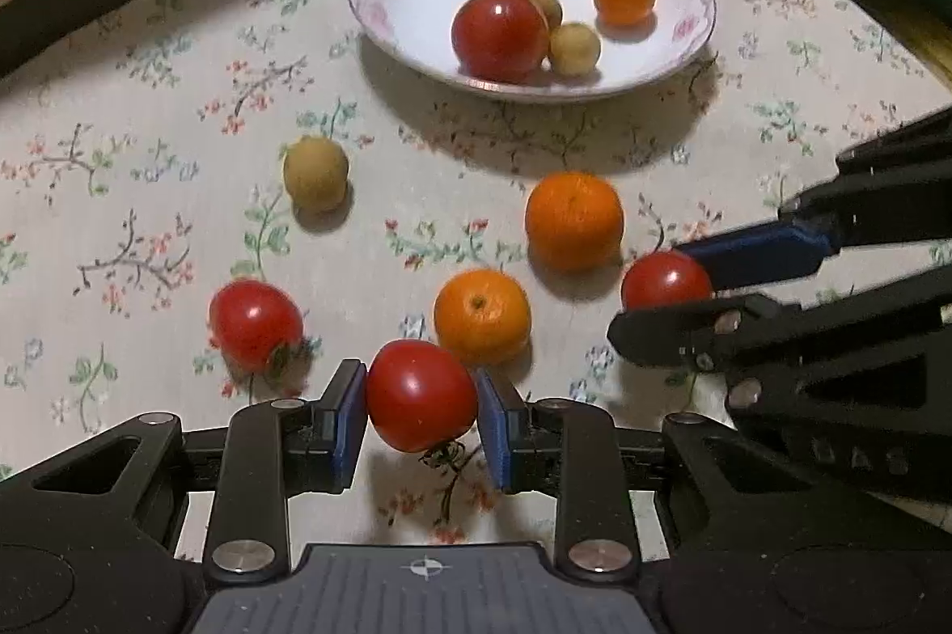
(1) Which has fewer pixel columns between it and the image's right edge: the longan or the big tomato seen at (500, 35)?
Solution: the big tomato
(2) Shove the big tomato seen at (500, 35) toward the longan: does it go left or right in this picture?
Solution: left
